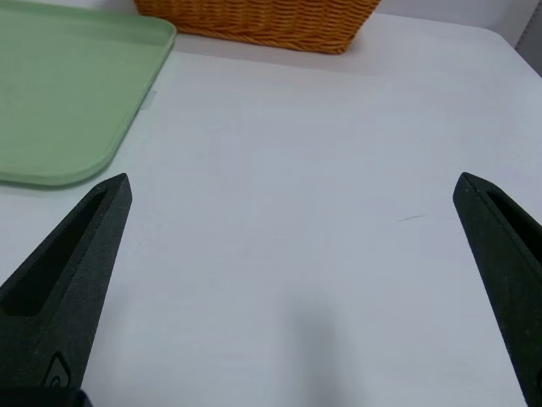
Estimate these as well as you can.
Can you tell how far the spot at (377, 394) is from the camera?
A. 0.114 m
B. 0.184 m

B

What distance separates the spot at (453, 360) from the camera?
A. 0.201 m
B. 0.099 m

A

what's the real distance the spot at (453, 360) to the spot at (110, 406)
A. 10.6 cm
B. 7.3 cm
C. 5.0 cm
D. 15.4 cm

D

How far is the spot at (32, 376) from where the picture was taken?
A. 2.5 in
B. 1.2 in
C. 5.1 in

A

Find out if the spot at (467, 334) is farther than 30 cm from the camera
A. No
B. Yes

A

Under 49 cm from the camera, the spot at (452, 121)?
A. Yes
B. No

A

